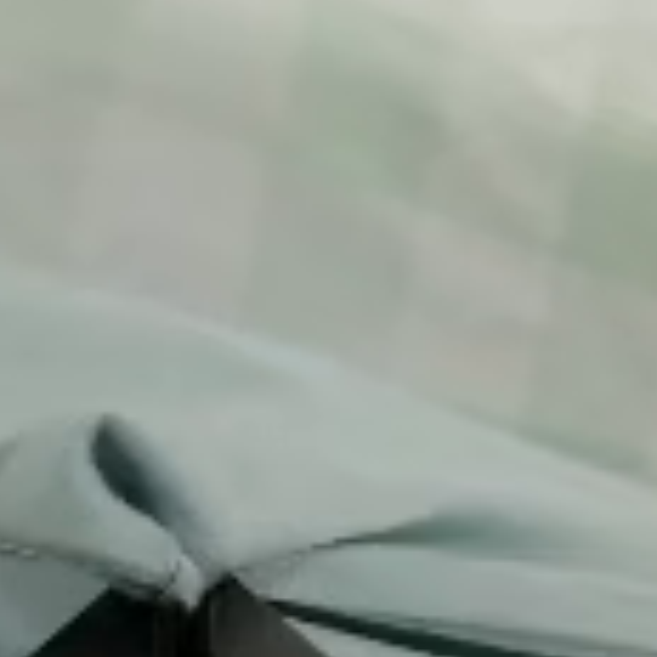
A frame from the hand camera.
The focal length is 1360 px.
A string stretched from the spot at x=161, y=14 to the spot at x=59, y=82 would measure 0.028 m.
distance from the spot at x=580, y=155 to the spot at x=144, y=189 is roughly 0.115 m
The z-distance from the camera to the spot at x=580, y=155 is 0.339 m.
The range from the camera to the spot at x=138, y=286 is 0.281 m.
